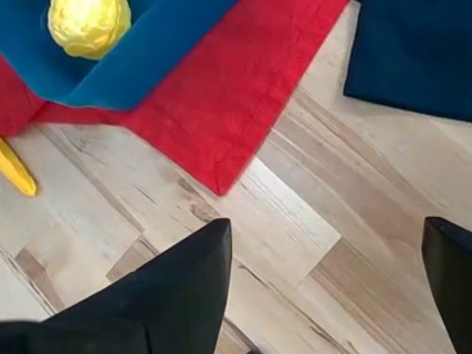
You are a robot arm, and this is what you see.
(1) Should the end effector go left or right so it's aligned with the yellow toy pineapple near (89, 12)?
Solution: Left.
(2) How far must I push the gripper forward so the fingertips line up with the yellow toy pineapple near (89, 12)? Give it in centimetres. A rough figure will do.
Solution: 17cm.
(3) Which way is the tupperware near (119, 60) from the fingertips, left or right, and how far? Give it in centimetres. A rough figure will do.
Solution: Left: 11cm.
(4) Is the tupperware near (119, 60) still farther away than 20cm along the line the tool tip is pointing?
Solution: Nope.
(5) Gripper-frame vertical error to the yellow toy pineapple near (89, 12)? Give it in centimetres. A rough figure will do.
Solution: Up: 5cm.
